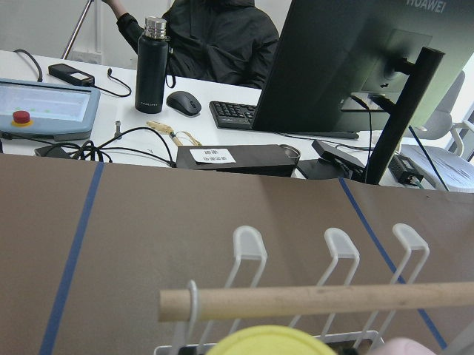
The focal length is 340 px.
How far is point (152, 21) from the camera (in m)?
0.774
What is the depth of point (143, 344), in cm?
30.5
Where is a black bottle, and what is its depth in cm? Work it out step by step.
Position in the image: (153, 47)
Edge pixels: (149, 113), (155, 17)
Span in pixels = √((155 - 149)² + (113 - 17)²) = 96 px
Real span ≈ 22.8 cm
Distance from the camera = focal length · real span / span in pixels = 340 · 22.8 / 96 = 80.8 cm
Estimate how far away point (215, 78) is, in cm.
134.5
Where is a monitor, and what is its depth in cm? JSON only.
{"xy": [339, 49], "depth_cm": 58.4}
